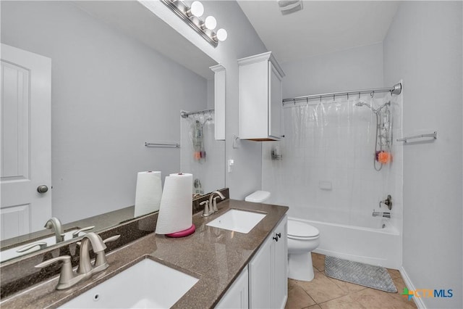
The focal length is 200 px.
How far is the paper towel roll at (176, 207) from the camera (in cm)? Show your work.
Endpoints: (174, 173), (174, 233)
Real size ≈ 29.6 cm
Size in the image = 233 - 173 = 60 px
Depth = focal length * real size / size in the image = 200 * 29.6 / 60 = 98.7 cm
